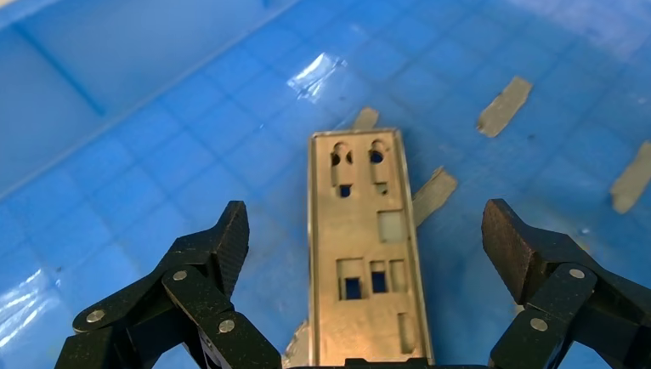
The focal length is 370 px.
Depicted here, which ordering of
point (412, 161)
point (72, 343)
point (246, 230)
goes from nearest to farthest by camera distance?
1. point (72, 343)
2. point (246, 230)
3. point (412, 161)

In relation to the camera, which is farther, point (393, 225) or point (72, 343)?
point (393, 225)

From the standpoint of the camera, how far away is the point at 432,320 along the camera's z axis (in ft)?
0.496

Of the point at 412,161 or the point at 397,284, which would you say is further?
the point at 412,161

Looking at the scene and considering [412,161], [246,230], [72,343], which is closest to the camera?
[72,343]

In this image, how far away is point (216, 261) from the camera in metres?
0.117

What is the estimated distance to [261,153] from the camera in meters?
0.199

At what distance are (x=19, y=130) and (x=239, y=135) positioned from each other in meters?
0.105

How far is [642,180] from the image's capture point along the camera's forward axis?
0.170m

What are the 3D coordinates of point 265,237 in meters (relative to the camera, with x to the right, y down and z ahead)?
(-0.028, 0.025, 0.176)

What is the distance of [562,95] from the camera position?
198 millimetres

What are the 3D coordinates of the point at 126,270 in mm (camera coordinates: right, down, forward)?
(-93, 40, 175)

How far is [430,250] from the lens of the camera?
165 mm

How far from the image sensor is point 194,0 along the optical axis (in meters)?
0.206

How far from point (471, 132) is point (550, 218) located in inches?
2.26

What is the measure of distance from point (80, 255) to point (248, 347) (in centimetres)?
14.4

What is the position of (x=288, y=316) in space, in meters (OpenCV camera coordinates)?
(-0.016, 0.057, 0.158)

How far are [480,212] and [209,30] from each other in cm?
18.4

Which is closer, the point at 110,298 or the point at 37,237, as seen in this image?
the point at 110,298

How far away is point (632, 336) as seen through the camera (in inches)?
3.46

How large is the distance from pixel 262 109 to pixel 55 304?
137 millimetres

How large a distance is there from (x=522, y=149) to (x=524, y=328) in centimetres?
13.0

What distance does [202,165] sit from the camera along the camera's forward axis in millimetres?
199
